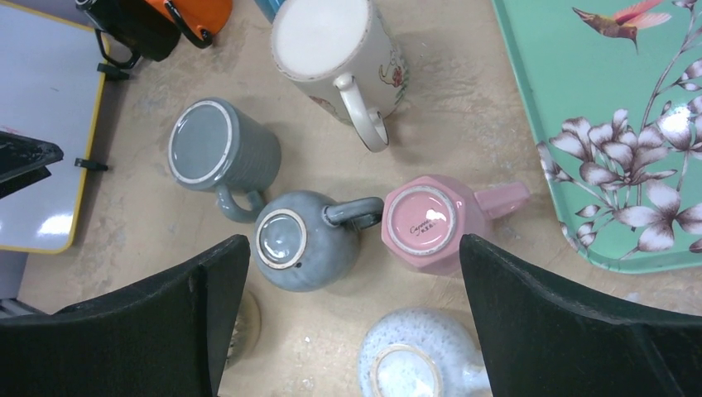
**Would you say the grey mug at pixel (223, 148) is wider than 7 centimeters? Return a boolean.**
True

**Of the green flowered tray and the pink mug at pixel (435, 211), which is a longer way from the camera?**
The green flowered tray.

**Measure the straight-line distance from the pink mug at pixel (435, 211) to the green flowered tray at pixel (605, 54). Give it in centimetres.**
Roughly 22 centimeters in a straight line.

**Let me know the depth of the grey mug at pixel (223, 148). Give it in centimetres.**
Approximately 36 centimeters.

